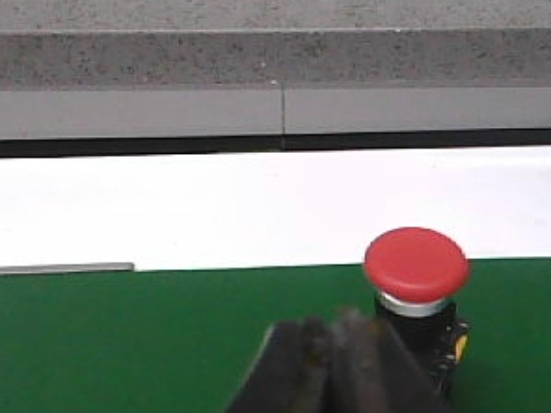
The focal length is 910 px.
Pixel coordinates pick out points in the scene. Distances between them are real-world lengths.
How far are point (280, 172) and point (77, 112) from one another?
0.142 metres

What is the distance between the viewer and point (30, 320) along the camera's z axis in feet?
1.372

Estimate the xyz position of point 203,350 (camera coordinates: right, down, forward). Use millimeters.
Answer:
(-31, 62, 400)

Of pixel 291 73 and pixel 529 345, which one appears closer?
pixel 529 345

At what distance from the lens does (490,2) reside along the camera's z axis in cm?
60.4

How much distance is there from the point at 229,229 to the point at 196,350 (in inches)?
6.97

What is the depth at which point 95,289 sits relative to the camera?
1.418 ft

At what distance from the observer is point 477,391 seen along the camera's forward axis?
14.81 inches

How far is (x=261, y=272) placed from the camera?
0.438 metres

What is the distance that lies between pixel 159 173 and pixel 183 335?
0.230m

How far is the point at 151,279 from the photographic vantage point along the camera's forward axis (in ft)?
1.433

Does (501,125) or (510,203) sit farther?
(501,125)

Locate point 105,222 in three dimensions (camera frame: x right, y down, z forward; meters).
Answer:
(-0.106, 0.010, 0.580)

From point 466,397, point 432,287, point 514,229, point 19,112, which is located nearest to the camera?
point 432,287

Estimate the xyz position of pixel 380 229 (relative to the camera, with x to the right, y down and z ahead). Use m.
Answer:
(0.066, 0.015, 0.568)

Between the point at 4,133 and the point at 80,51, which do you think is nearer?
the point at 80,51

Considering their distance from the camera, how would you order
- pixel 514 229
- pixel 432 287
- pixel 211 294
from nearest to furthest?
pixel 432 287 → pixel 211 294 → pixel 514 229

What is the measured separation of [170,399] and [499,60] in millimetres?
333

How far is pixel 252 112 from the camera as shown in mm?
623

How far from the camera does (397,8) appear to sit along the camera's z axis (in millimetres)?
598

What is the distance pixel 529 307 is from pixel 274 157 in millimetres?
262

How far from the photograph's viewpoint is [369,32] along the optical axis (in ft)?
1.892

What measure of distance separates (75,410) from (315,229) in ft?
0.750
